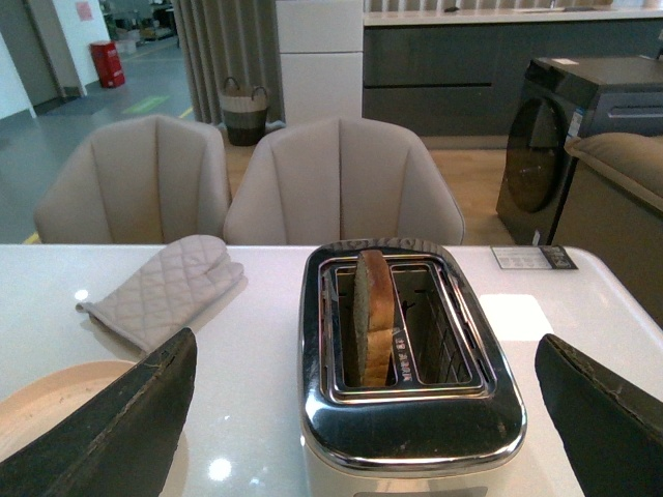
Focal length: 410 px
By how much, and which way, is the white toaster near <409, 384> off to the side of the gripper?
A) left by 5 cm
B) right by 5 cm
B)
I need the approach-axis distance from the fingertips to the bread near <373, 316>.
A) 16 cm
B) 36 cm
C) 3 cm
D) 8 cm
A)
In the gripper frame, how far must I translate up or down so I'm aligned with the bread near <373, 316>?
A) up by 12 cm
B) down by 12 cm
B)
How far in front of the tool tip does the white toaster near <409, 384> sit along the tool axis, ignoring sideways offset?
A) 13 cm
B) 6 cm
A)
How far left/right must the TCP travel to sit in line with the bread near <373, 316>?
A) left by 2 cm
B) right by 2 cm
B)
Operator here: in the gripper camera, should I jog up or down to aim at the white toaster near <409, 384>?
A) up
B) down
B)
